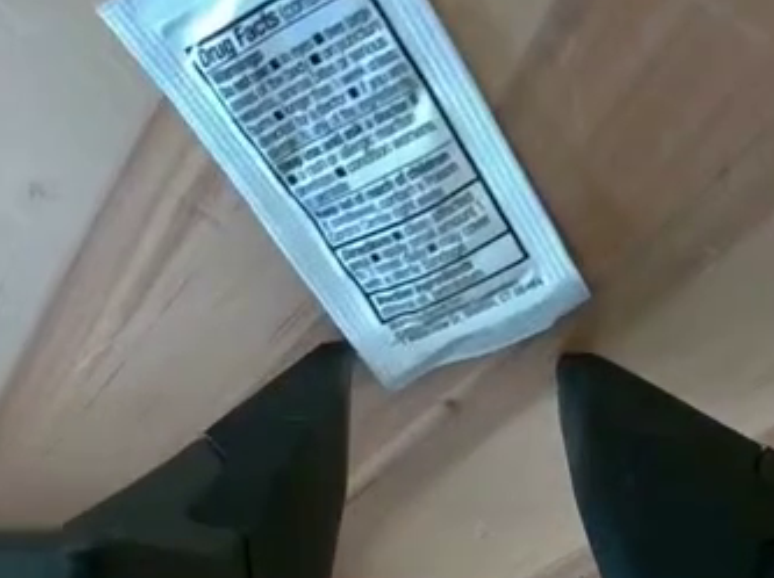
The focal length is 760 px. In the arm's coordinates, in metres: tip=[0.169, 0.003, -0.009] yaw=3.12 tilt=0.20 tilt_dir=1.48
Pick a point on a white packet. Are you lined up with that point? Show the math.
White packet: at (282, 31)
Spot straight below the gripper: (472, 390)
Gap right in the picture ~ -0.021 m
Gap up in the picture ~ 0.054 m
Picture right, in the arm's axes = (cos(yaw), sin(yaw)) = (cos(3.12), sin(3.12)) = (-1.000, 0.022)
Picture up, in the arm's axes = (-sin(yaw), cos(yaw)) = (-0.022, -1.000)
Move = gap right * picture right + gap up * picture up = -0.021 * (-1.000, 0.022) + 0.054 * (-0.022, -1.000) = (0.020, -0.054) m
Target = tip + move = (0.169, 0.003) + (0.020, -0.054) = (0.189, -0.051) m
Length of the move = sqrt(0.020**2 + (-0.054)**2) = 0.058 m
Lined up (within 0.02 m)? 0.058 >= 0.02, so no
